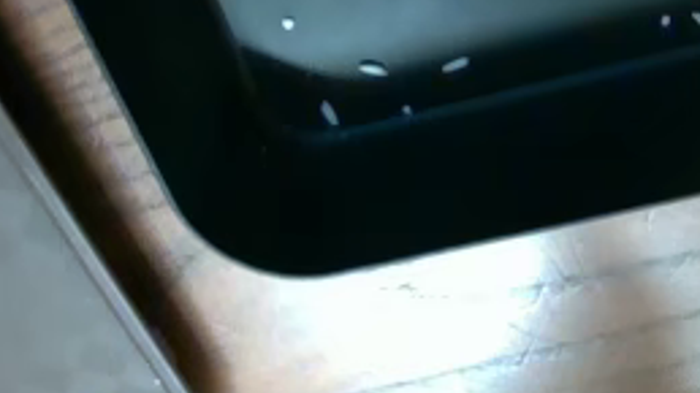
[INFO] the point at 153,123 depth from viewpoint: 17.1 centimeters
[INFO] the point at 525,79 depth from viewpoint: 19.7 centimeters
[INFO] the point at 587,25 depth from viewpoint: 18.9 centimeters
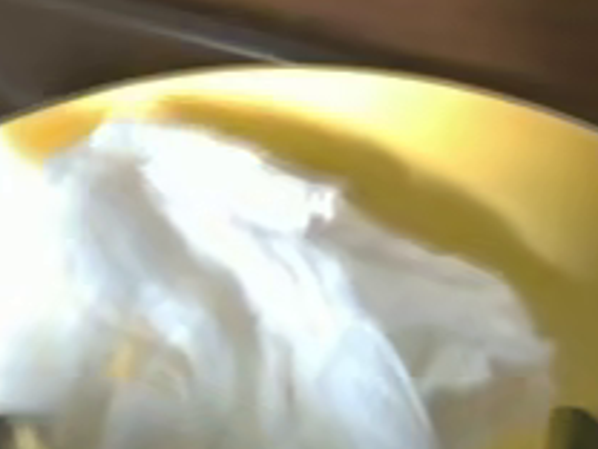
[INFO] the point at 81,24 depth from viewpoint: 15.0 centimeters
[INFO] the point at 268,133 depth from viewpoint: 12.4 centimeters
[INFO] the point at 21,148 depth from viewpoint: 12.0 centimeters
